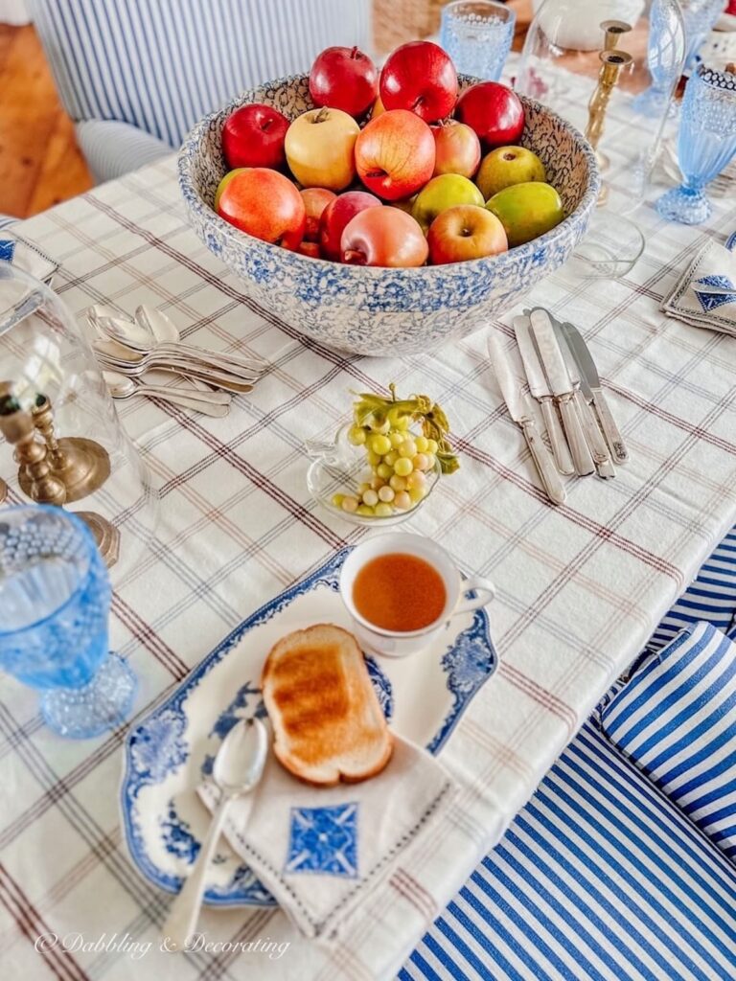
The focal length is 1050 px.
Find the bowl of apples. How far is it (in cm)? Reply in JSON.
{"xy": [387, 197], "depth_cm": 94.4}
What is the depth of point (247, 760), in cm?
68.6
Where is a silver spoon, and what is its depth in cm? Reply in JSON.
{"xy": [231, 785], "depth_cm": 67.4}
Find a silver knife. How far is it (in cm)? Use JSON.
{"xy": [585, 407], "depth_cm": 93.7}
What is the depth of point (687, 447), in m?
0.91
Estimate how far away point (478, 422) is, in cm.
93.1
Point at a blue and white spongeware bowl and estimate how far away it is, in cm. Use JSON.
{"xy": [384, 290], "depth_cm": 82.5}
